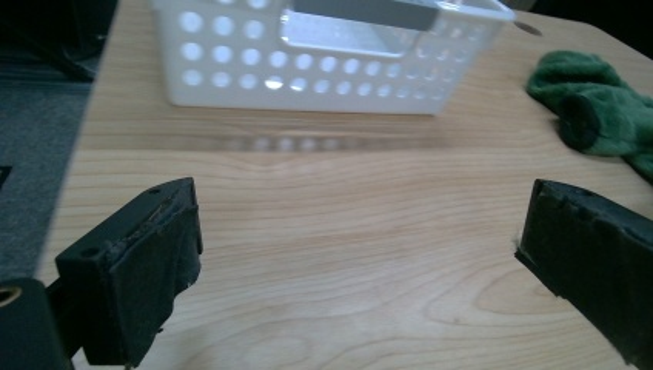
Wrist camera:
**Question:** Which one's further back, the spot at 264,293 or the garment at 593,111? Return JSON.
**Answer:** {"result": "garment at 593,111"}

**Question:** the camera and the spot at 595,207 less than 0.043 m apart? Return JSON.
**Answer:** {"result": false}

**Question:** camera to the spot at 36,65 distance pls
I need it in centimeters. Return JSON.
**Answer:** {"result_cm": 112.6}

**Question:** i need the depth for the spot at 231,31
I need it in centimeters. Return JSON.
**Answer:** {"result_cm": 16.8}

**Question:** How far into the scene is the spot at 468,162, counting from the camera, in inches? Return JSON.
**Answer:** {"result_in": 9.1}

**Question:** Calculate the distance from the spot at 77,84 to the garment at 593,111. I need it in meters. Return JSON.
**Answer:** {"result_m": 1.389}

